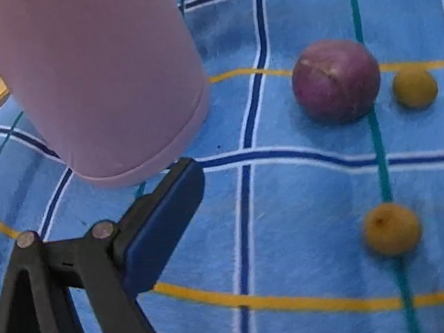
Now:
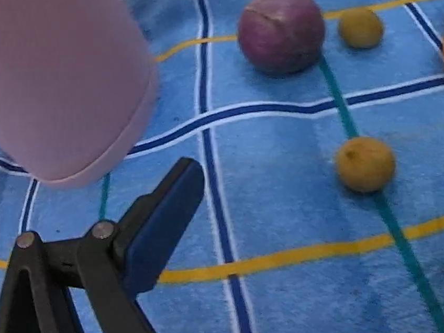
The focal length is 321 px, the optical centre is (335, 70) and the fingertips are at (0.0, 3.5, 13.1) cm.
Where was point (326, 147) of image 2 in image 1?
[359, 204]
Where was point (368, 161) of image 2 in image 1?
[394, 229]
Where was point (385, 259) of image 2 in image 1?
[389, 321]
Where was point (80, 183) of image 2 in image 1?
[115, 185]
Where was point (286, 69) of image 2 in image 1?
[334, 119]
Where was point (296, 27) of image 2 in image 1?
[350, 83]
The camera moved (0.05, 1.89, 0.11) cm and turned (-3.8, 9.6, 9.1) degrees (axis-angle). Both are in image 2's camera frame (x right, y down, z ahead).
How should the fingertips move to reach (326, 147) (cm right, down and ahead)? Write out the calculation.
Same point in image 1: (359, 204)
Lens distortion: too large to triangulate
Depth by eye ≈ 15.6 cm
Right of the camera = (x - centre x) × depth / focal length = (326 - 335) × 15.6 / 321 = -0.4 cm
Down from the camera = (y - centre y) × depth / focal length = (147 - 70) × 15.6 / 321 = 3.7 cm
From the fingertips = (right, down, depth) - fingertips = (-0.4, 3.7, 15.6) - (0.0, 3.5, 13.1) = (-0.4, 0.2, 2.5) cm
If I closed now, would that point be between the fingertips? no
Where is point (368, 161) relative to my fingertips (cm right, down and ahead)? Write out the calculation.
Same point in image 1: (394, 229)
Lens distortion: too large to triangulate
Depth by eye ≈ 13.4 cm
Right of the camera = (x - centre x) × depth / focal length = (368 - 335) × 13.4 / 321 = 1.4 cm
Down from the camera = (y - centre y) × depth / focal length = (161 - 70) × 13.4 / 321 = 3.8 cm
From the fingertips = (right, down, depth) - fingertips = (1.4, 3.8, 13.4) - (0.0, 3.5, 13.1) = (1.4, 0.3, 0.3) cm
If I closed now, would that point be between the fingertips? yes
